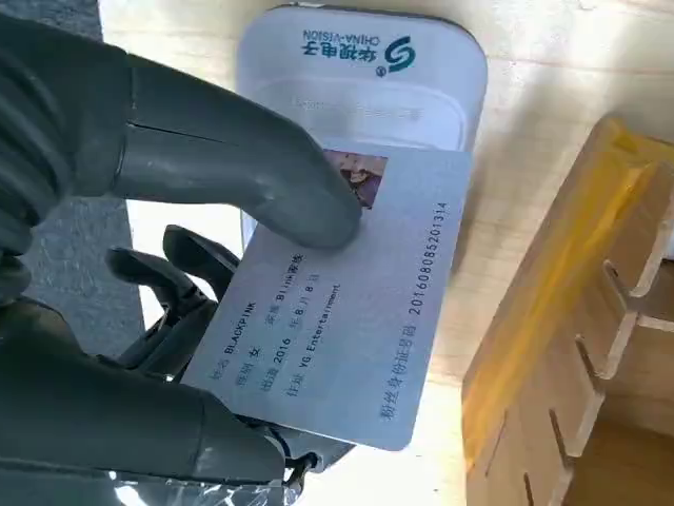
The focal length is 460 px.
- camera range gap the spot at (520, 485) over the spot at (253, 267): 6 cm
